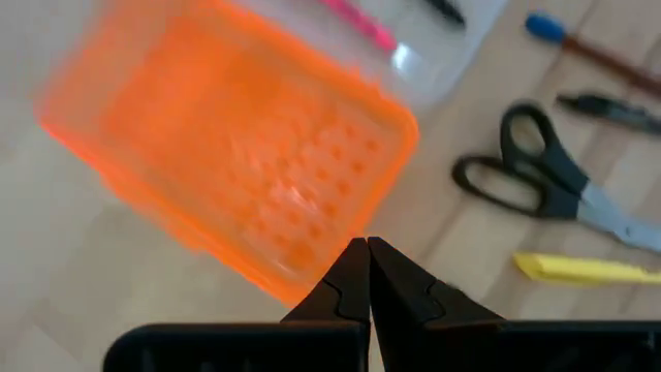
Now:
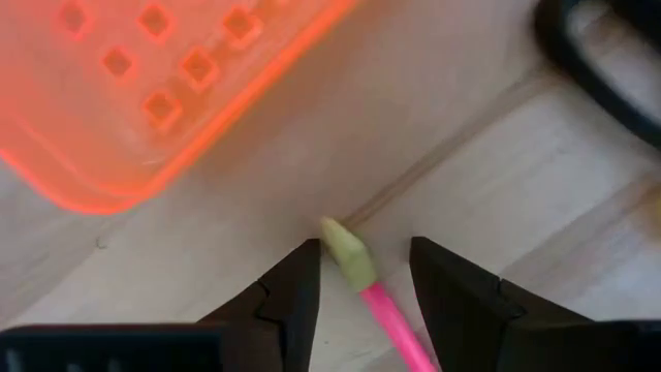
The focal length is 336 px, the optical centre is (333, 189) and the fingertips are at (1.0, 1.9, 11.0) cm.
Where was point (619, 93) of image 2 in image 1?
[497, 199]
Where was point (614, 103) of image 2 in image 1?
[500, 203]
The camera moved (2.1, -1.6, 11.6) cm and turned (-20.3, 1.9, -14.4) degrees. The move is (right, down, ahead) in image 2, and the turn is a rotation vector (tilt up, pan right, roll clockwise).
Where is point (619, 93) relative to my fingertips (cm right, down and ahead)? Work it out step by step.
Match in image 1: (497, 199)
Lens distortion: small
With the camera's turn undone = (497, 199) rotated by (20.3, -1.9, 14.4) degrees = (496, 119)
Parallax in x = 496 − 619 = -123 px
Pixels from centre = 496 − 333 = 163 px
Depth = (focal length × move right − pixels from centre × move ahead) ÷ parallax = (336 × 2.1 − 163 × 11.6) ÷ (-123) = (705.6 − 1890.8) ÷ (-123) = -1185.2 ÷ (-123) = 9.6 cm
Right of the camera = (x − centre x) × depth ÷ focal length = (619 − 333) × 9.6 ÷ 336 = 8.2 cm
Down from the camera = (y − centre y) × depth ÷ focal length = (93 − 189) × 9.6 ÷ 336 = -2.7 cm
From the fingertips = (right, down, depth) − fingertips = (8.2, -2.7, 9.6) − (1.0, 1.9, 11.0) = (7.2, -4.6, -1.4) cm
Between the fingers? no
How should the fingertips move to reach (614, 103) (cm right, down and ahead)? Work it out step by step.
Match in image 1: (500, 203)
Lens distortion: small
With the camera's turn undone = (500, 203) rotated by (20.3, -1.9, 14.4) degrees = (497, 124)
Parallax in x = 497 − 614 = -117 px
Pixels from centre = 497 − 333 = 164 px
Depth = (focal length × move right − pixels from centre × move ahead) ÷ parallax = (336 × 2.1 − 164 × 11.6) ÷ (-117) = (705.6 − 1902.4) ÷ (-117) = -1196.8 ÷ (-117) = 10.2 cm
Right of the camera ≈ 8.7 cm
Down from the camera ≈ -2.6 cm
From the fingertips = (right, down, depth) − fingertips = (8.7, -2.6, 10.2) − (1.0, 1.9, 11.0) = (7.7, -4.5, -0.8) cm
Between the fingers? no
